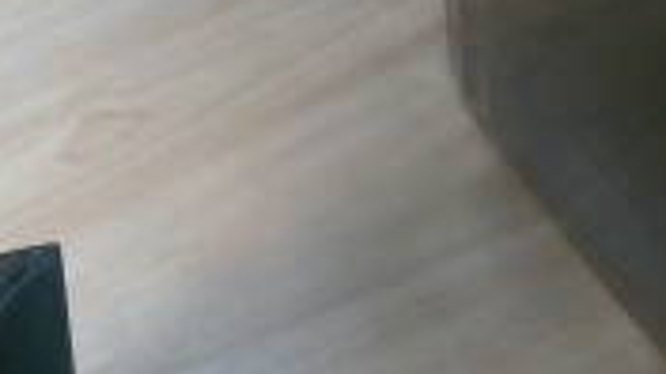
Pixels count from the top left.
(1) Which is at less depth: the spot at (300, 9) or the spot at (134, 315)? Tell me briefly.
Solution: The spot at (134, 315) sits closer.
(2) For this image, determine the depth of the spot at (391, 175). Tell me briefly.
Solution: About 18.1cm from the camera.
(3) nearer the camera? the spot at (558, 32) or the spot at (236, 224)
Tell me briefly.
Solution: Pretty sure it's the spot at (558, 32).
(4) Which one is more in the foreground, the spot at (164, 115) or the spot at (577, 73)? Tell me briefly.
Solution: Looks like the spot at (577, 73).
